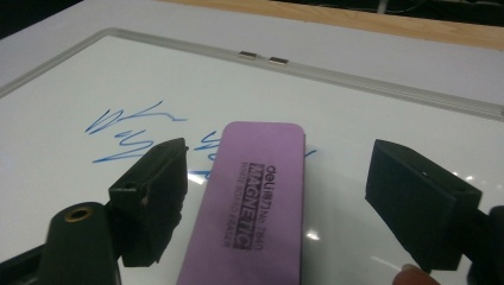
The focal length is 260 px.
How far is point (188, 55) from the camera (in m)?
0.276
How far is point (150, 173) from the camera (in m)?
0.070
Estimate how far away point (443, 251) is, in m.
0.063
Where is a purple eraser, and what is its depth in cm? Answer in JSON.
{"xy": [244, 249], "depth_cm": 11.1}
